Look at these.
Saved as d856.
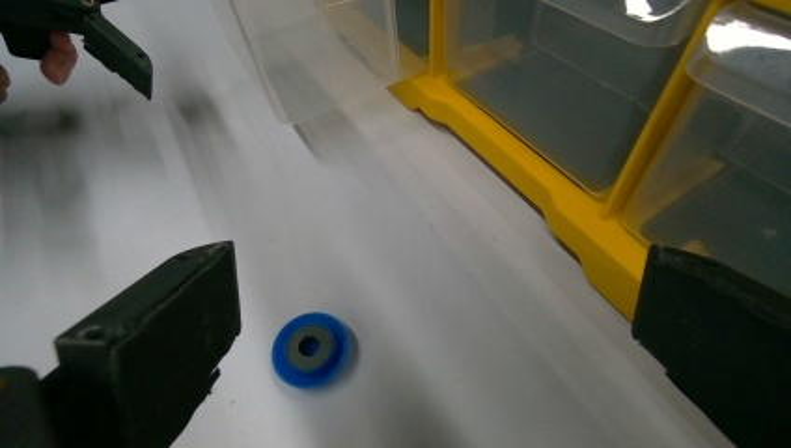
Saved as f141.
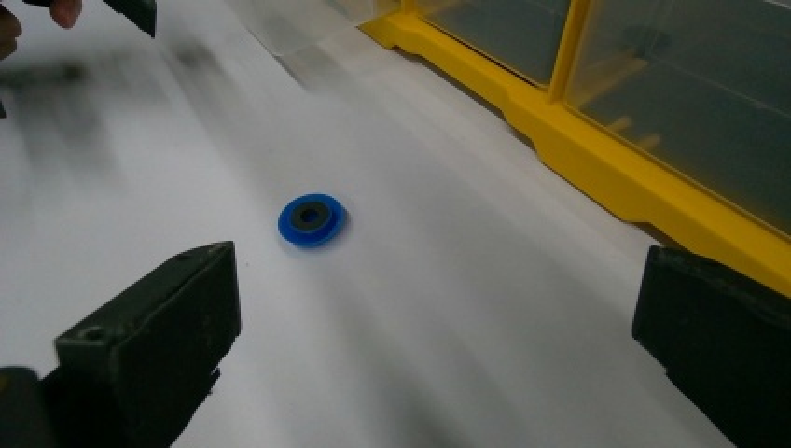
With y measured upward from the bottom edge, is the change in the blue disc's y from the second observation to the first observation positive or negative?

Negative

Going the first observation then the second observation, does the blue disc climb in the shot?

Yes

